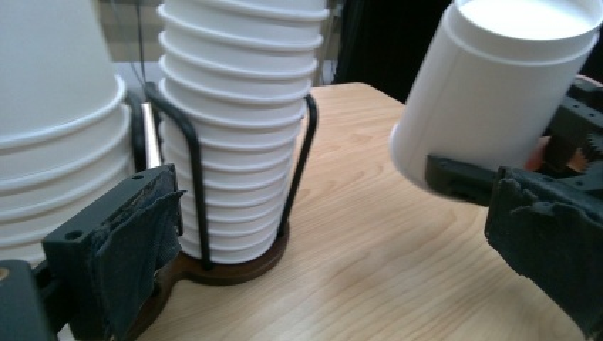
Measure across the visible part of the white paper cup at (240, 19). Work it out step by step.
Actual span ≈ 7.8 cm
Edges: (163, 13), (321, 26)
Span in pixels = √((321 − 163)² + (26 − 13)²) = 159 px
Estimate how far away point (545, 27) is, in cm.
14.2
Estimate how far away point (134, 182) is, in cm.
7.8
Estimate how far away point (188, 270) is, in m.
0.217
